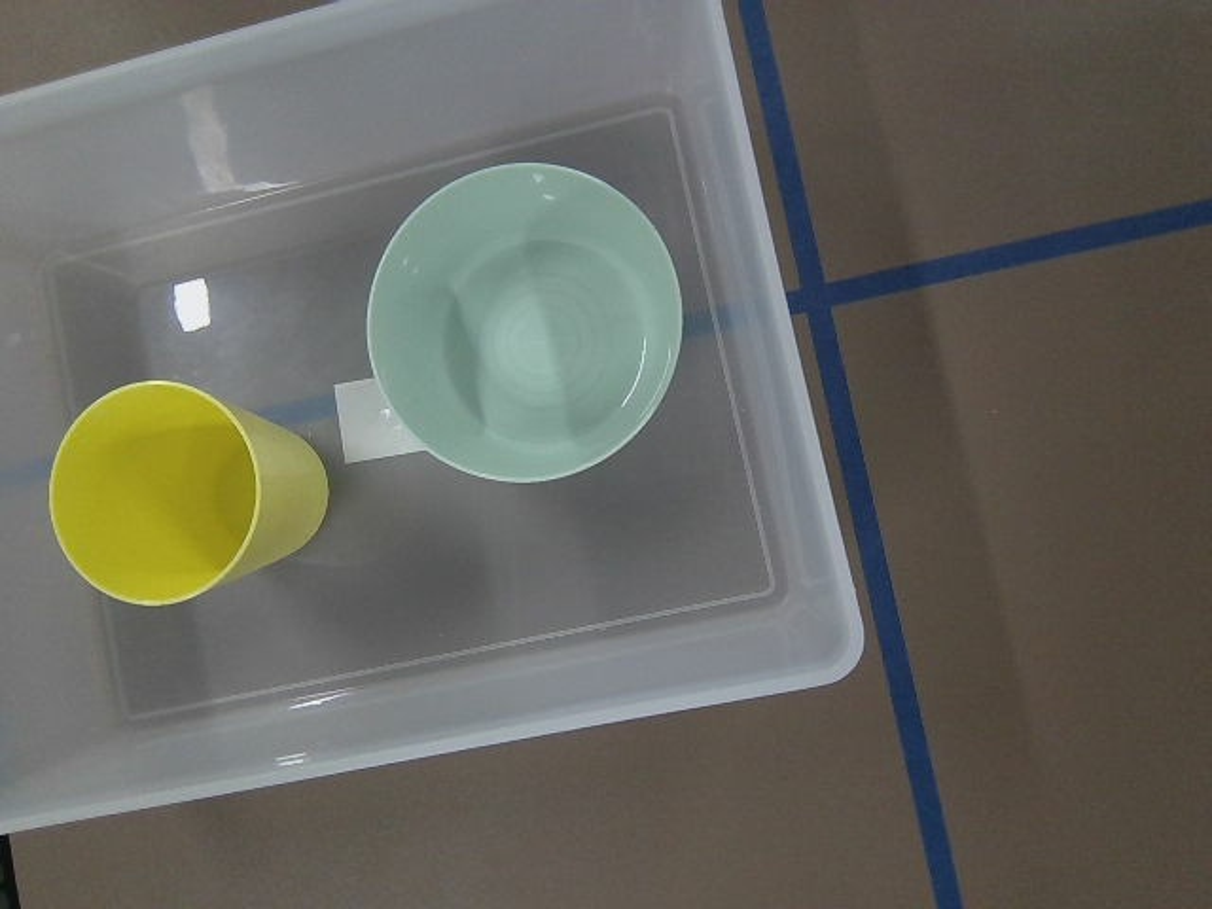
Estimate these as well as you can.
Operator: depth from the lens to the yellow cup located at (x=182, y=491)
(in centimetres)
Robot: around 35.6 cm
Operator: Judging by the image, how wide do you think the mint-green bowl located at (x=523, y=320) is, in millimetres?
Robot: around 120 mm
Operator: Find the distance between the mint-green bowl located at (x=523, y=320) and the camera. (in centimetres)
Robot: around 37.3 cm
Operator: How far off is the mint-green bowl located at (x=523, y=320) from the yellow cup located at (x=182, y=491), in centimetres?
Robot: around 15.5 cm
